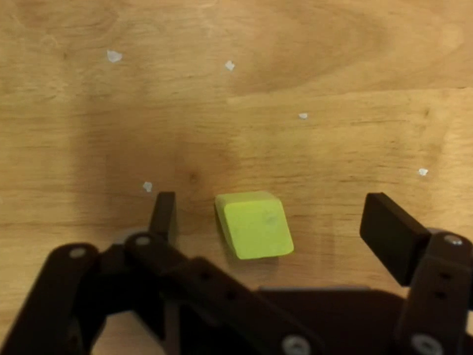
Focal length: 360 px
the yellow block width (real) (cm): 3.6
